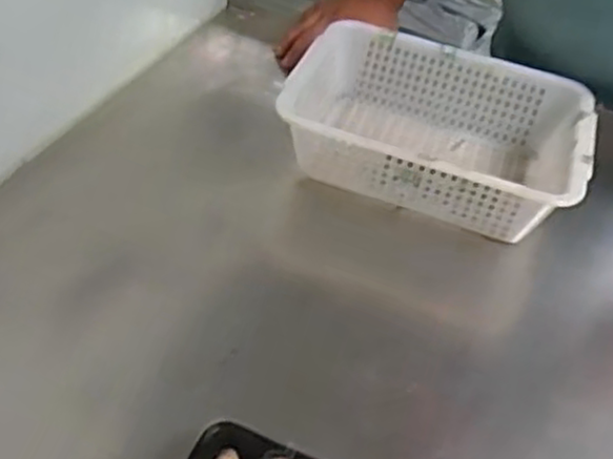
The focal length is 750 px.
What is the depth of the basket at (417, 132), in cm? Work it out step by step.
Edge pixels: (283, 82), (589, 183)
Real span ≈ 35.7 cm
Apparent span = √((589 - 283)² + (183 - 82)²) = 322 px
Distance = focal length · real span / apparent span = 750 · 35.7 / 322 = 83.2 cm
